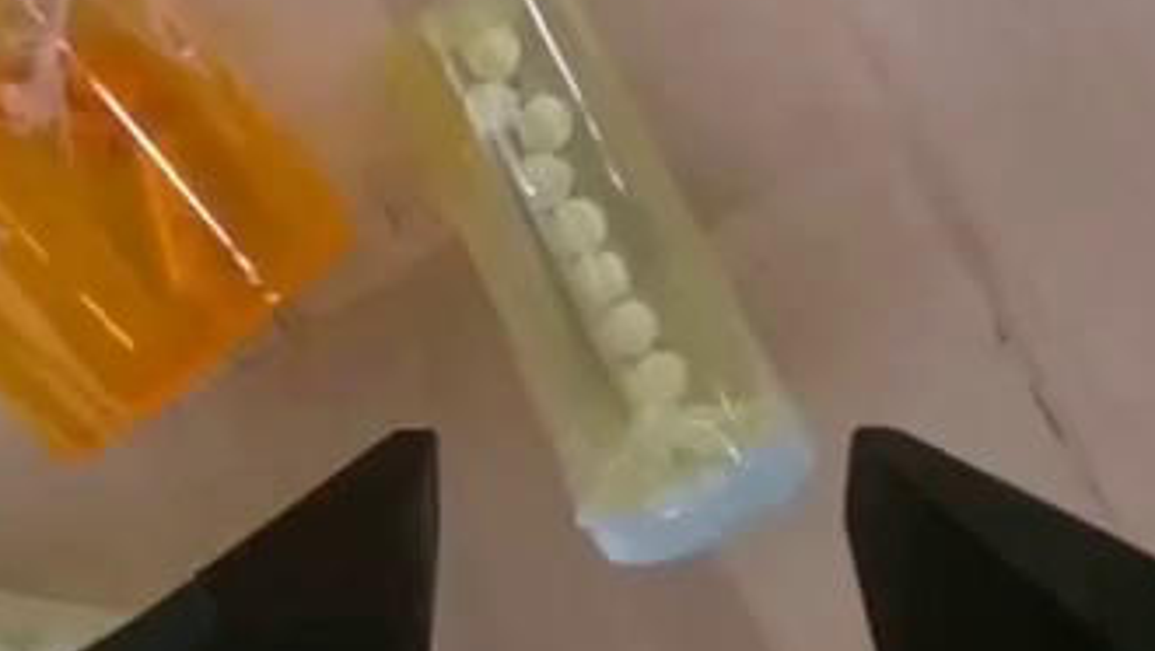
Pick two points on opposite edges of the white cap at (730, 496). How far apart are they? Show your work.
Actual span ≈ 2.4 cm
Edges: (605, 549), (815, 462)
Apparent span = √((815 - 605)² + (549 - 462)²) = 227 px
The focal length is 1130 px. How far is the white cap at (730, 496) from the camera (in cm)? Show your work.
Depth = focal length · actual span / apparent span = 1130 · 2.4 / 227 = 11.9 cm
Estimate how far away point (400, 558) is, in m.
0.089
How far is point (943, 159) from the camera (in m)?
0.140
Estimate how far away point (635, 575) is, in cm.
14.5
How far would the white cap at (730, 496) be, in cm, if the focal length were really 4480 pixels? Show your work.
Depth = focal length · actual span / apparent span = 4480 · 2.4 / 227 = 47.4 cm
